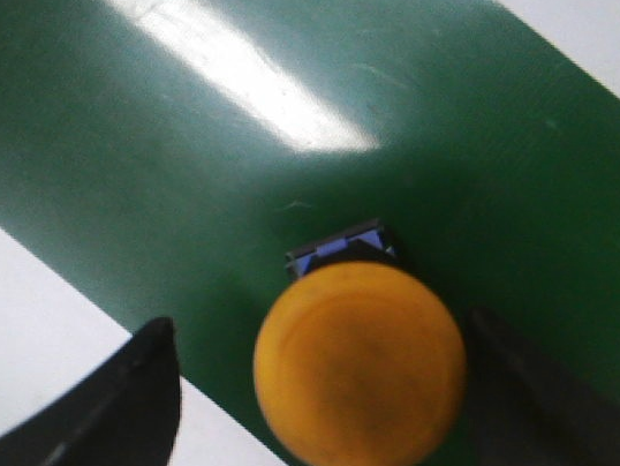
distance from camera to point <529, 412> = 8.3 cm
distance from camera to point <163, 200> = 17.6 cm
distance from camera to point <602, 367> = 17.2 cm
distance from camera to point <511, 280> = 17.1 cm
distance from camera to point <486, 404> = 10.0 cm
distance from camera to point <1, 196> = 18.0 cm
